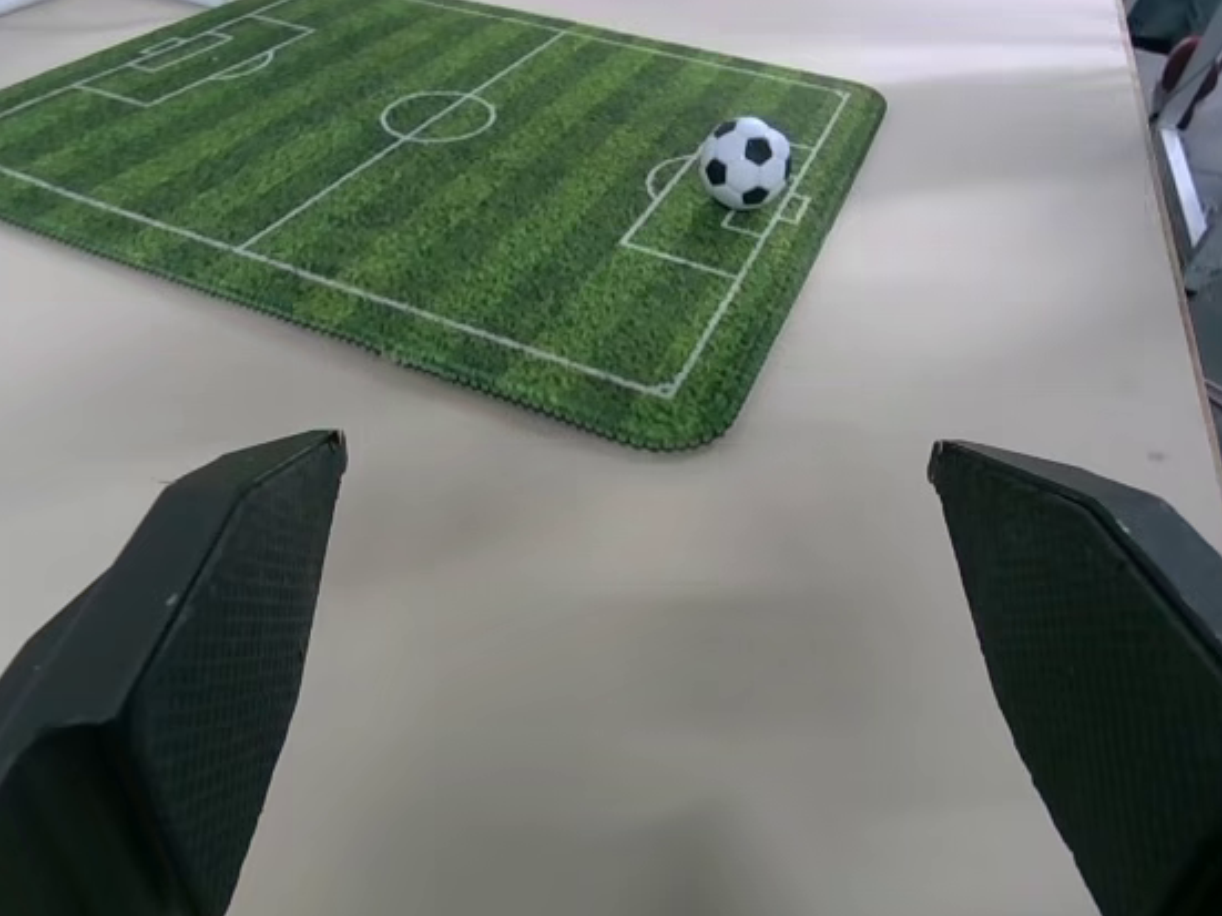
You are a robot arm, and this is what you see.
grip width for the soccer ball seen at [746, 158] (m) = 0.022
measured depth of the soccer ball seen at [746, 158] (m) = 0.213
